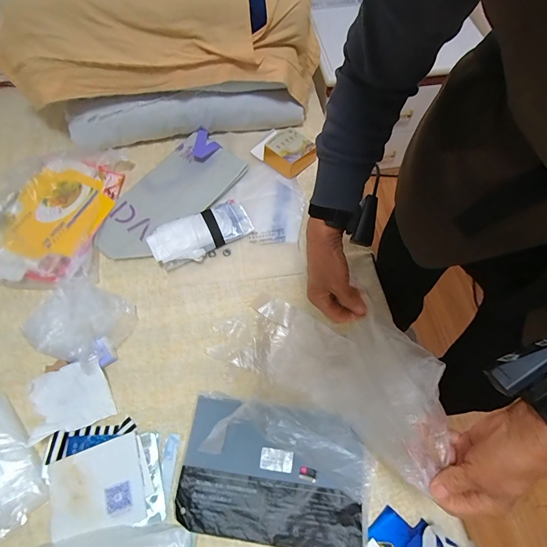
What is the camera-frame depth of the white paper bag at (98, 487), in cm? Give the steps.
Opposite edges: (49, 502), (150, 480)
Physical size parallel to the image plane ≈ 15.7 cm
Apparent size = √((150 - 49)² + (502 - 480)²) = 103 px
Focal length ≈ 330 px
Depth = focal length × physical size / apparent size = 330 × 15.7 / 103 = 50.3 cm
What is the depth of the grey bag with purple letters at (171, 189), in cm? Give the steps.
Opposite edges: (103, 254), (224, 148)
Physical size parallel to the image plane ≈ 35.5 cm
Apparent size = √((224 - 103)² + (254 - 148)²) = 161 px
Depth = focal length × physical size / apparent size = 330 × 35.5 / 161 = 72.8 cm
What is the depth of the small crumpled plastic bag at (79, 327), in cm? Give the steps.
Opposite edges: (31, 313), (116, 359)
Physical size parallel to the image plane ≈ 18.2 cm
Apparent size = √((116 - 31)² + (359 - 313)²) = 97 px
Depth = focal length × physical size / apparent size = 330 × 18.2 / 97 = 61.9 cm
